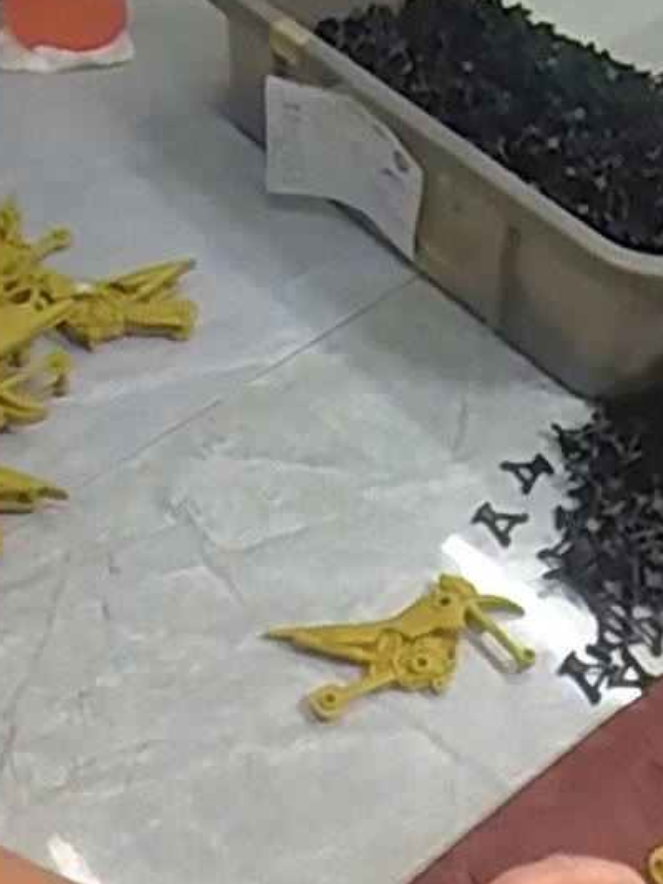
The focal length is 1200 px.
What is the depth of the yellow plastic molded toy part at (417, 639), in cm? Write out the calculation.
Endpoints: (309, 712), (533, 649)
Physical span ~ 9.7 cm
Apparent span = sqrt((533 - 309)**2 + (712 - 649)**2) = 233 px
Distance from the camera = focal length * physical span / apparent span = 1200 * 9.7 / 233 = 50.0 cm
